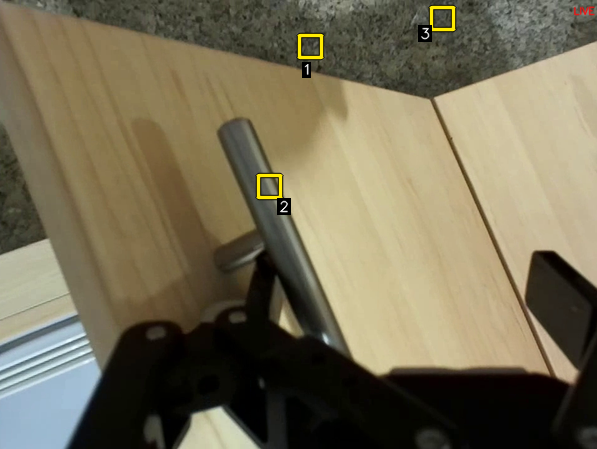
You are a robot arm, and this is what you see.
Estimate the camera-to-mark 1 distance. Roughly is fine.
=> 78 cm
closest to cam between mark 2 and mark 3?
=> Mark 2
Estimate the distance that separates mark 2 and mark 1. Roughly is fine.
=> 71 cm
